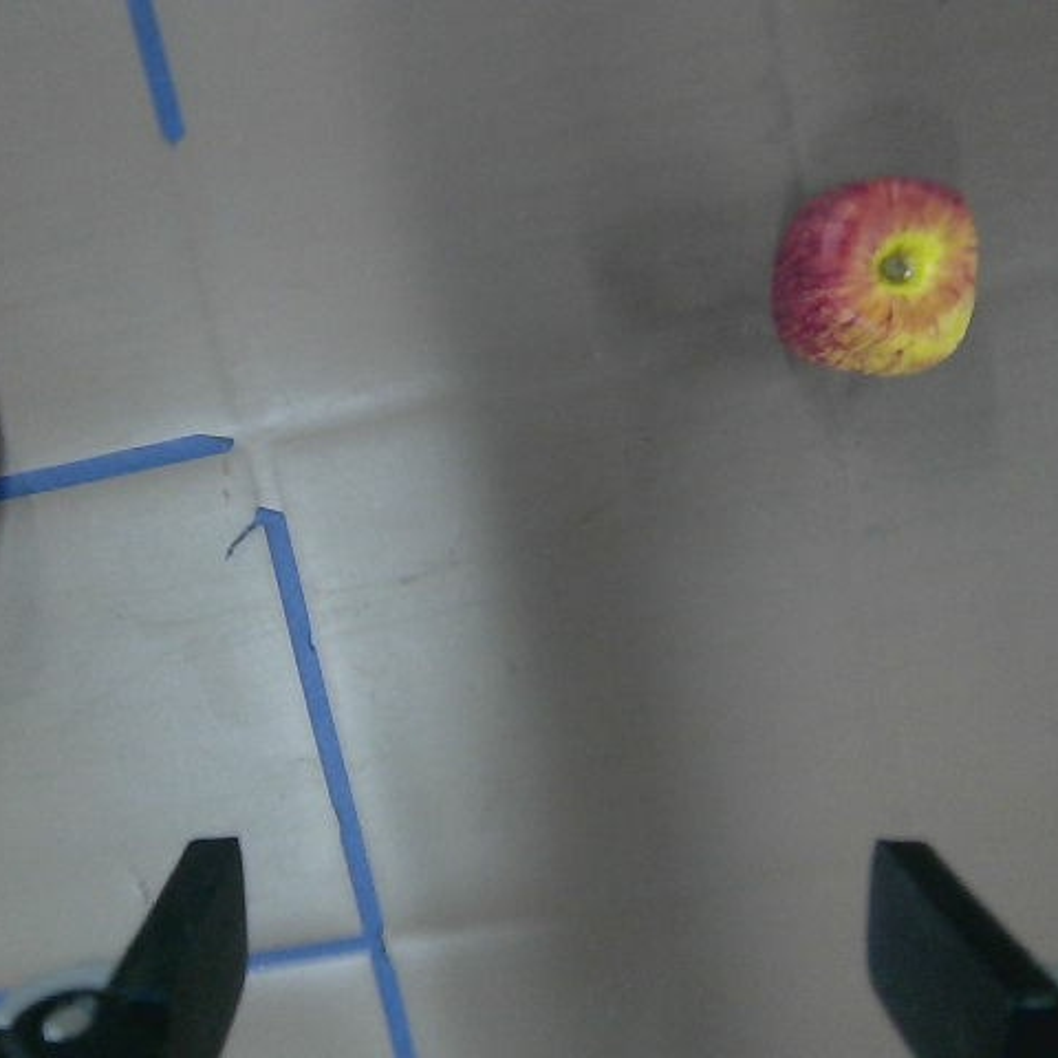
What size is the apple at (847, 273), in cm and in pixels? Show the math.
Physical span ≈ 6.6 cm
Opposite edges: (775, 268), (975, 283)
Apparent span = √((975 - 775)² + (283 - 268)²) = 201 px
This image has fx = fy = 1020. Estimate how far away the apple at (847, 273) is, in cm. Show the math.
Depth = focal length · physical span / apparent span = 1020 · 6.6 / 201 = 33.5 cm
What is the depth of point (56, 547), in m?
0.441
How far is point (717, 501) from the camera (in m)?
0.425
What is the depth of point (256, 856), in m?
0.464
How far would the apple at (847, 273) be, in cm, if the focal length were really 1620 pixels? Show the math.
Depth = focal length · physical span / apparent span = 1620 · 6.6 / 201 = 53.2 cm
